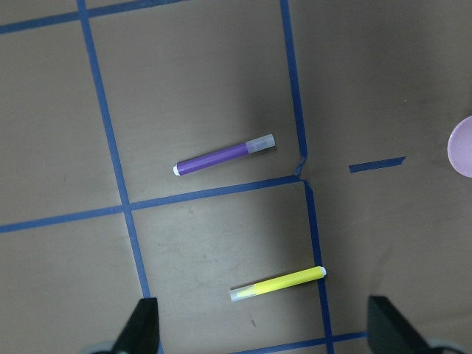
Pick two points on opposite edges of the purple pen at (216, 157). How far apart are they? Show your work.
Actual size ≈ 13.3 cm
Endpoints: (173, 171), (274, 139)
Size in the image = √((274 - 173)² + (171 - 139)²) = 106 px
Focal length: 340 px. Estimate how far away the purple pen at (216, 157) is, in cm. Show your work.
Distance = focal length × actual size / size in the image = 340 × 13.3 / 106 = 42.7 cm
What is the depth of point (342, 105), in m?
0.431
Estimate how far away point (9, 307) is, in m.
0.468
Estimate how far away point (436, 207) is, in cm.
45.5
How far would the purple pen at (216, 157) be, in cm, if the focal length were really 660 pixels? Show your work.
Distance = focal length × actual size / size in the image = 660 × 13.3 / 106 = 82.8 cm
